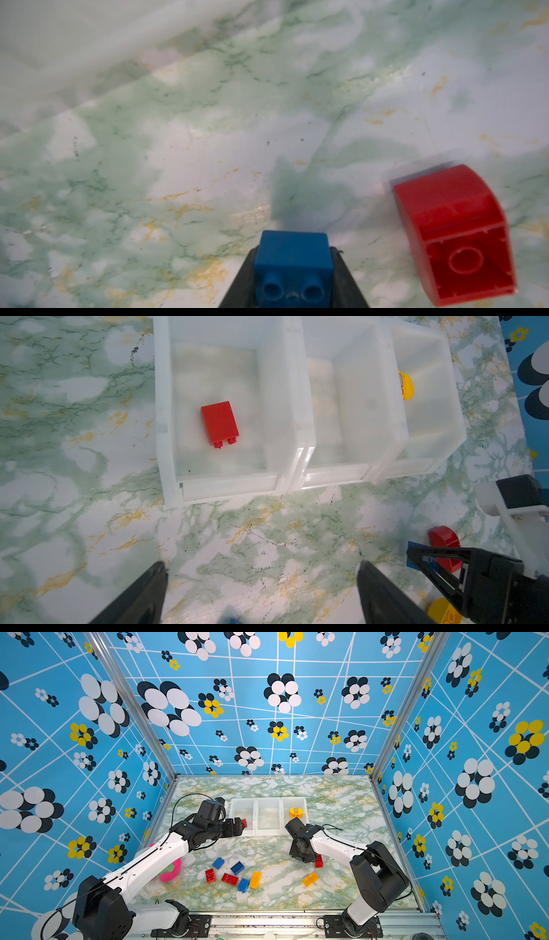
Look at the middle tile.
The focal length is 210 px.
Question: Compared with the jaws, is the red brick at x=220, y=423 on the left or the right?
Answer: left

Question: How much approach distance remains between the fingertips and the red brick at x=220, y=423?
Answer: 6.1 inches

